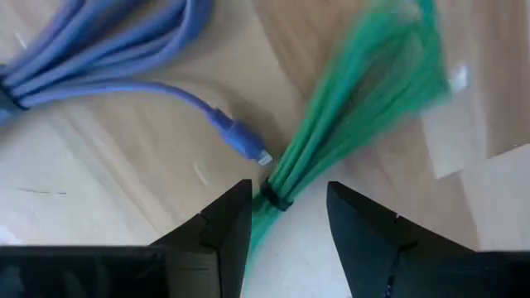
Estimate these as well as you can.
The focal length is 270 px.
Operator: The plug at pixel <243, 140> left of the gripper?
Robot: yes
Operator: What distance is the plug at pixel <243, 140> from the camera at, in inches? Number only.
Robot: 4.0
